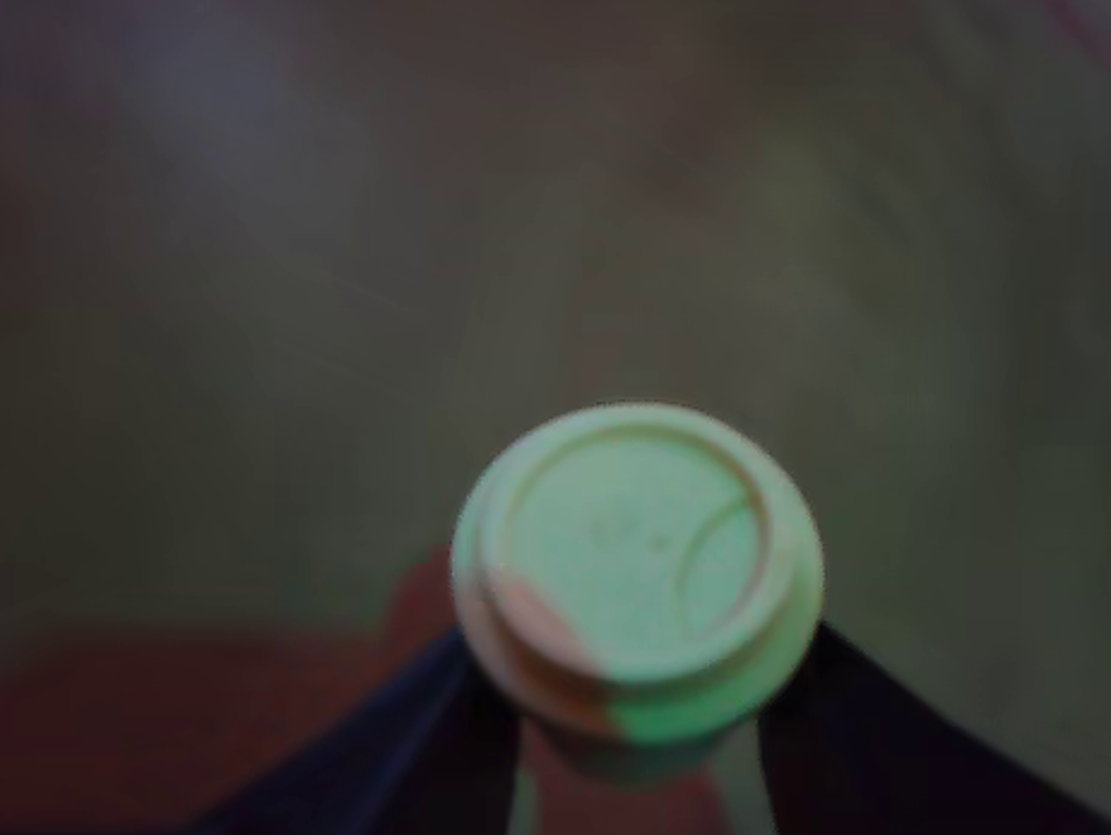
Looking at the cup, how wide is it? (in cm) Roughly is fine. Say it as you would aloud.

Three centimetres

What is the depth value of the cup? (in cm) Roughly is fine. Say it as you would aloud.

Nine centimetres

